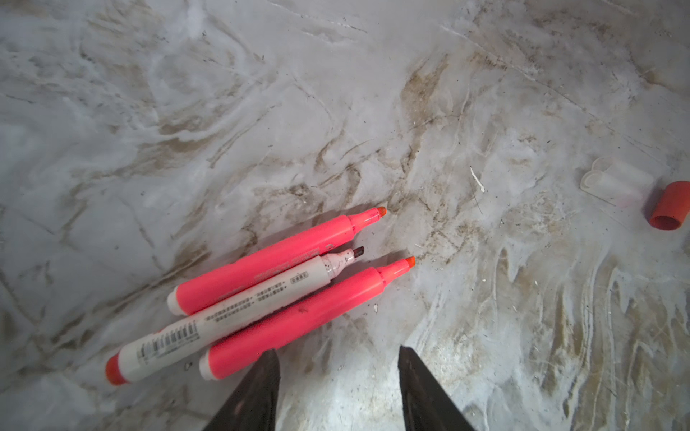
**Distance of the white pen at (231,316) from the lens?**
11.7 centimeters

**Tell me the distance from the camera to the spot at (428,241).**
15.8 centimeters

